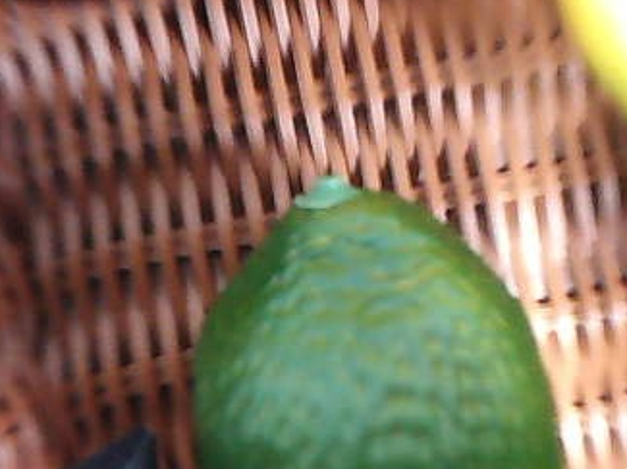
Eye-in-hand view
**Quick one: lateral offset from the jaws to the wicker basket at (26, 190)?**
6.7 cm to the left

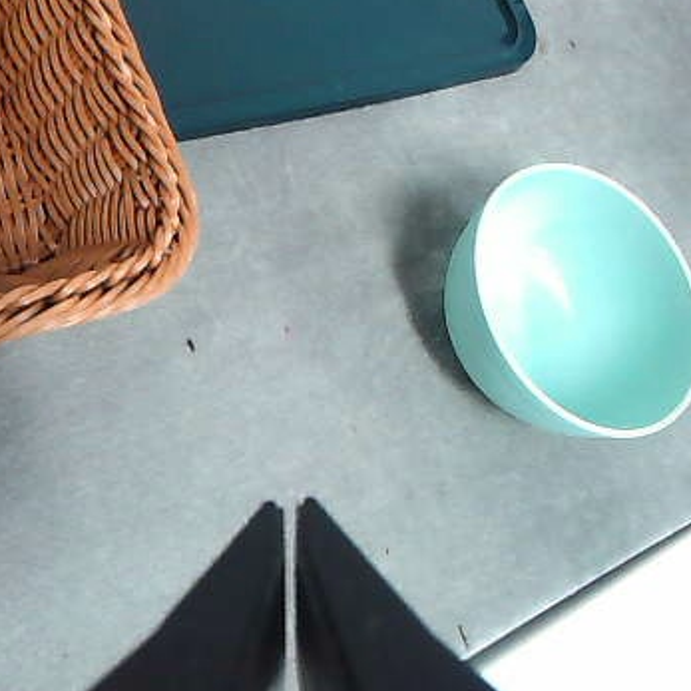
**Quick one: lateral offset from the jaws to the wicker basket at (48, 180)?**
9.1 cm to the left

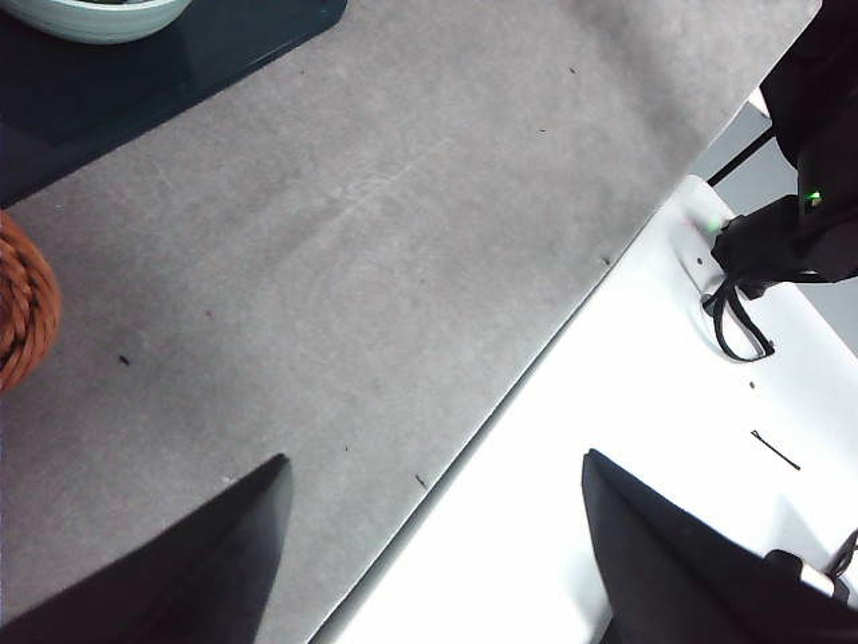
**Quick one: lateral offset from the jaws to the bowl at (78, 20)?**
17.2 cm to the left

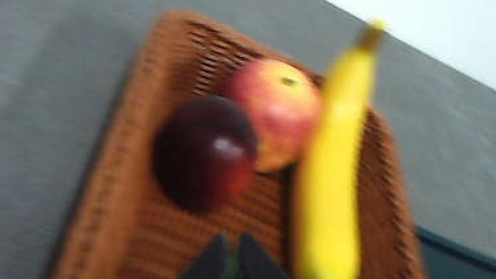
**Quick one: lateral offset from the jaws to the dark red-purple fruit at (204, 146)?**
1.7 cm to the left

